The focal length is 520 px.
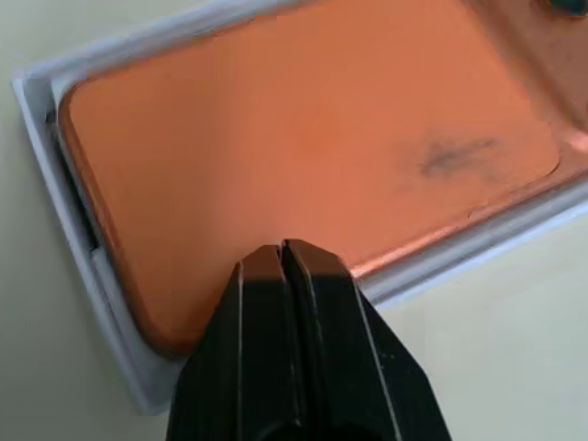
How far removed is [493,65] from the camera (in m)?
0.134

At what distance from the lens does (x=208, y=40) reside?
12.0 centimetres

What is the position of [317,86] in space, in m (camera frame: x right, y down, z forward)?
(0.005, -0.031, 0.121)

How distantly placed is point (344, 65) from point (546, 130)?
0.051 metres

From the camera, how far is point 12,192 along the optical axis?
0.420 feet

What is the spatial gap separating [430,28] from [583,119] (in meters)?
0.044

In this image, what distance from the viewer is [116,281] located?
101mm

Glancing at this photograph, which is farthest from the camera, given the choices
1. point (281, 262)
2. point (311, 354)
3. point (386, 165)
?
point (386, 165)

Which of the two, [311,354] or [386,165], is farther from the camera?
[386,165]

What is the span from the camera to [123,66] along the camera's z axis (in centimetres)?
11.0

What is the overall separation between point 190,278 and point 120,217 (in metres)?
0.019

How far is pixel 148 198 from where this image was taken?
101 millimetres

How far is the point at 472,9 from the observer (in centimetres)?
14.1

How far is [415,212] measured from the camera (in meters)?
0.111

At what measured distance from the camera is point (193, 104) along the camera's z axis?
0.110m

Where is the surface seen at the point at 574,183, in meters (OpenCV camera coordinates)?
(0.067, -0.009, 0.129)

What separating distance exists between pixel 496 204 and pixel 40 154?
105mm

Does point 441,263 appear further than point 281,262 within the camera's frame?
Yes

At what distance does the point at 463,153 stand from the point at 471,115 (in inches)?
0.44

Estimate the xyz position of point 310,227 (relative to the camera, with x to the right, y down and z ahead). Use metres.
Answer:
(0.003, 0.001, 0.103)

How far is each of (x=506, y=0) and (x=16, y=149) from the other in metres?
0.139

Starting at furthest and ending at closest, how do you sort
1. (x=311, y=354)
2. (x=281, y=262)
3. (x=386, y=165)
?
(x=386, y=165) → (x=281, y=262) → (x=311, y=354)
